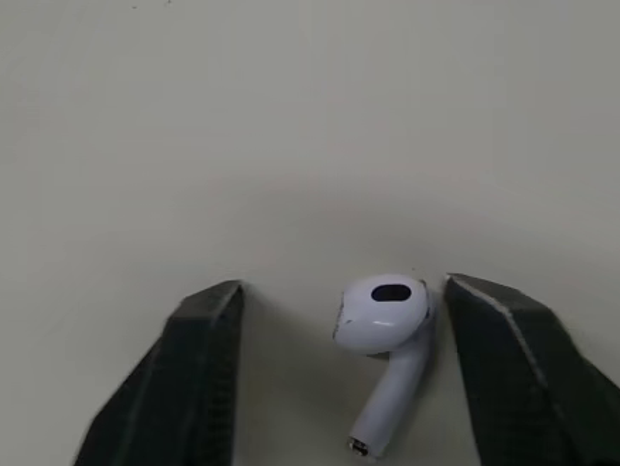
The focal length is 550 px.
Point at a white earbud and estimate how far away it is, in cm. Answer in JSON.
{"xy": [388, 313], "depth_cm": 9.7}
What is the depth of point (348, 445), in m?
0.094
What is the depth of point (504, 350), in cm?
7.7
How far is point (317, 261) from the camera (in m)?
0.110
